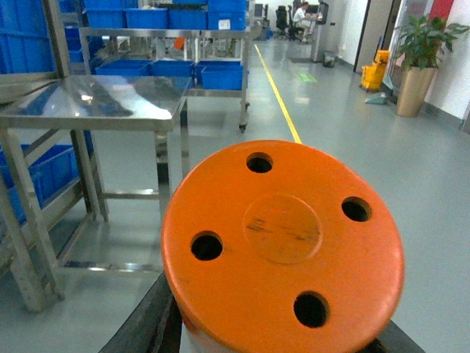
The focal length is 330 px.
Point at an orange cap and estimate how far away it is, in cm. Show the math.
Pixel: (283, 256)
Edge pixels: (169, 203), (396, 304)
Apparent span = √((396 − 169)² + (304 − 203)²) = 248 px
Physical span ≈ 4.9 cm
Depth = focal length × physical span / apparent span = 330 × 4.9 / 248 = 6.5 cm
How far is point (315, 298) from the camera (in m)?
0.06
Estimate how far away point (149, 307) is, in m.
0.07
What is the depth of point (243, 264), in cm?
6.3
